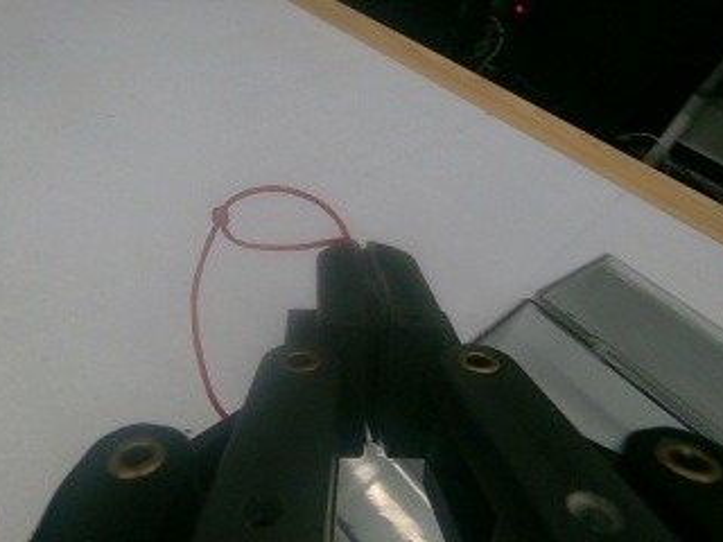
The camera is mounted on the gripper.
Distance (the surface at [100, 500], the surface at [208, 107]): 13.1 inches.
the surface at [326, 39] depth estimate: 17.9 inches.
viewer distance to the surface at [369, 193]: 12.2 inches.
